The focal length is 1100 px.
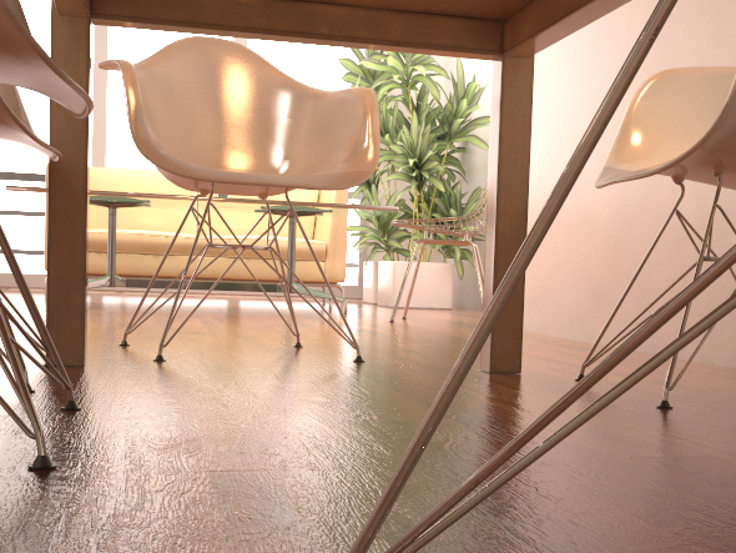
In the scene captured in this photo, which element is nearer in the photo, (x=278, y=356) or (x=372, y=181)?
(x=278, y=356)

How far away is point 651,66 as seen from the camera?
3.49 metres

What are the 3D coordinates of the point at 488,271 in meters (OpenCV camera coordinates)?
(0.28, -0.01, 2.51)

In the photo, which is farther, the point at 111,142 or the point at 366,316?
the point at 111,142

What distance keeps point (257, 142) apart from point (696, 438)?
185 centimetres

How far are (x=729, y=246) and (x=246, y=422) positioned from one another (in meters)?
1.84

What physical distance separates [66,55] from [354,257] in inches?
257

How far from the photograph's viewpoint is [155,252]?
21.9 feet

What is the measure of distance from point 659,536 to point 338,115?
7.07 feet

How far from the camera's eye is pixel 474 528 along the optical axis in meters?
0.92

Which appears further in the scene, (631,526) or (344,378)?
(344,378)

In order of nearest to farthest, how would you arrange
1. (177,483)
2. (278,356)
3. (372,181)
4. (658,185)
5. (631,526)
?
(631,526), (177,483), (278,356), (658,185), (372,181)

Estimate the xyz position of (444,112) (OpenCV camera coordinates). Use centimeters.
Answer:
(50, -105, 714)

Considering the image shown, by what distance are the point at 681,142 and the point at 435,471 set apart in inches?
56.0

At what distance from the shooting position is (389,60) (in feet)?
23.1

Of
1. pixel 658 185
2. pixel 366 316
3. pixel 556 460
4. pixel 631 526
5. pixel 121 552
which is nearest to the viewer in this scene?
pixel 121 552

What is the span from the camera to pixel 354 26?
94.7 inches

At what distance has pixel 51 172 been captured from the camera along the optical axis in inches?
90.2

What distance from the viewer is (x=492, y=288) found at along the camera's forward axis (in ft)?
8.12

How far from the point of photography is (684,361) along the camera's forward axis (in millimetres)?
3089

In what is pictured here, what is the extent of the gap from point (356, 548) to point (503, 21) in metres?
2.04

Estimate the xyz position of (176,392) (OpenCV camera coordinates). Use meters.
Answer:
(-0.32, 0.20, 1.89)

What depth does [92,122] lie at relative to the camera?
27.6 feet
